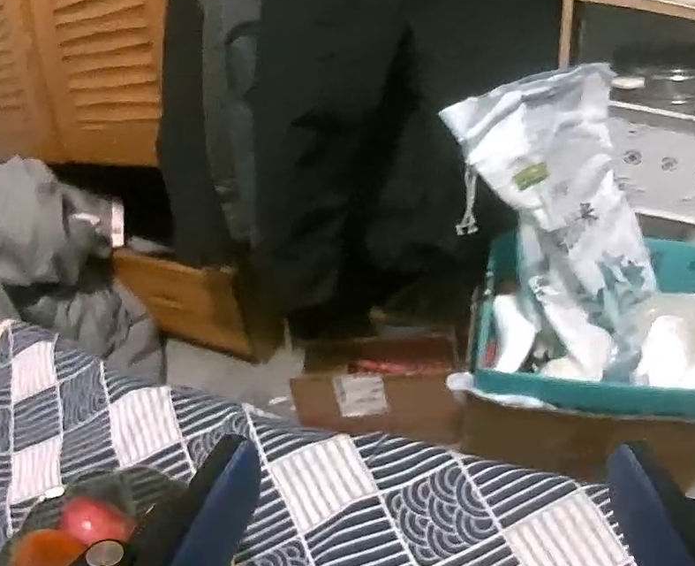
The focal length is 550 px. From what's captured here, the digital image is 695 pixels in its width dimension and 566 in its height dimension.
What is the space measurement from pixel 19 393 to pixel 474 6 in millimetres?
706

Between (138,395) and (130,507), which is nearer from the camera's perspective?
(130,507)

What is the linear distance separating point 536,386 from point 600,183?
271 millimetres

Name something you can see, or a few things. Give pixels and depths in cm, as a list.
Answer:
- orange [41,551]: 31.5 cm
- red apple [94,520]: 37.6 cm

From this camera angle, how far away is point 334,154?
0.611 meters

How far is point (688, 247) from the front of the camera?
656mm

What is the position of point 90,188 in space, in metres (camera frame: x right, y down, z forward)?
(-0.569, -0.206, 1.092)

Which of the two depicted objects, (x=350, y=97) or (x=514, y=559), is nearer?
(x=514, y=559)

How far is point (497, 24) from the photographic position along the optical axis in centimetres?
58.9

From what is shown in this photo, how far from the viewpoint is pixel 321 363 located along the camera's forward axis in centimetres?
92.0

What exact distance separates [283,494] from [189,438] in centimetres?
12.0

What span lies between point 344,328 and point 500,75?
0.530 m

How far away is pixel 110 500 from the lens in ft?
1.492

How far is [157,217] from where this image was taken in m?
1.122

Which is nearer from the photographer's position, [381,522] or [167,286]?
[381,522]

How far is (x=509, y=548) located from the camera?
0.373 meters

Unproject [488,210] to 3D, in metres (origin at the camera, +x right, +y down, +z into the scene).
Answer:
(0.170, -0.089, 0.645)

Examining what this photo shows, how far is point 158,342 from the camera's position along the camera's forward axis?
3.671ft
